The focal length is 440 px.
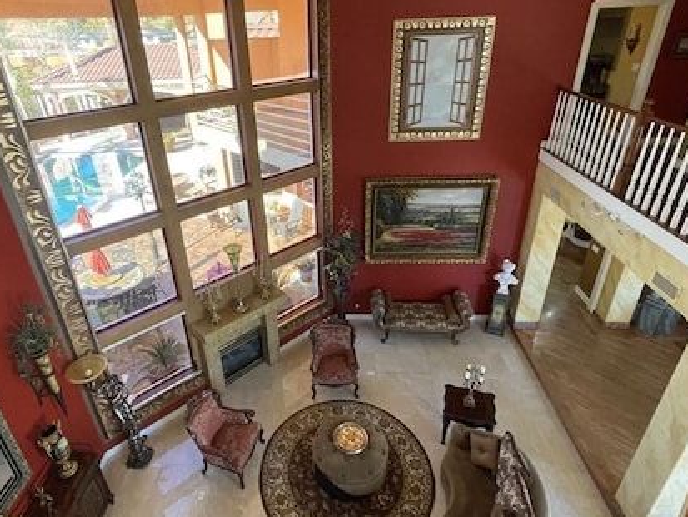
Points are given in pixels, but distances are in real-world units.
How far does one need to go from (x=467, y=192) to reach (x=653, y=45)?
2.55 metres

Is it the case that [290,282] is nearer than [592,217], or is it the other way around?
[592,217]

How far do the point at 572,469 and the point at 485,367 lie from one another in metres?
1.52

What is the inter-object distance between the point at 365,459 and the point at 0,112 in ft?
14.5

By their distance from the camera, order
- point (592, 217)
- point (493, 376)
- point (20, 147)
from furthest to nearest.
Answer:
point (493, 376), point (592, 217), point (20, 147)

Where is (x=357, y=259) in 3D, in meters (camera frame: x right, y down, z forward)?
(0.16, -0.01, 6.28)

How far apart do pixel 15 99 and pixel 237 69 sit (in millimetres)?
2028

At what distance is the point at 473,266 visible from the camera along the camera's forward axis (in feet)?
21.6

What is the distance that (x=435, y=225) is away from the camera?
6.19 m

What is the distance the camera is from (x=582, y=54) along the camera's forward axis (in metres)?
5.06

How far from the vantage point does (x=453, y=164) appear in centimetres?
572

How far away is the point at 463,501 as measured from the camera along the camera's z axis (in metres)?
4.31

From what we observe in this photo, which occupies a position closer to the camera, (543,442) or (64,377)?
(64,377)

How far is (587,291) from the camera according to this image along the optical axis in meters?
7.56

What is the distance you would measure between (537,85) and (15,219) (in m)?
5.53

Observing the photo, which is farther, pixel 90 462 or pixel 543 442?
pixel 543 442

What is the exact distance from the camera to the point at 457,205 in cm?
603

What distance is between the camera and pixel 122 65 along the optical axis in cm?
366

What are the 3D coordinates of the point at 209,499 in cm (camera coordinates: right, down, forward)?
(-145, 253, 465)

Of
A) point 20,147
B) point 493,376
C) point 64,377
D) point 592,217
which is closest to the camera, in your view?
point 20,147

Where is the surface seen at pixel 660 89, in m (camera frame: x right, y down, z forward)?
(3.69, -2.01, 5.34)

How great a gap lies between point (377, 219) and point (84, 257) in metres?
3.62

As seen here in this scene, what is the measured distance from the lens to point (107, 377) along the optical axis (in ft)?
14.2
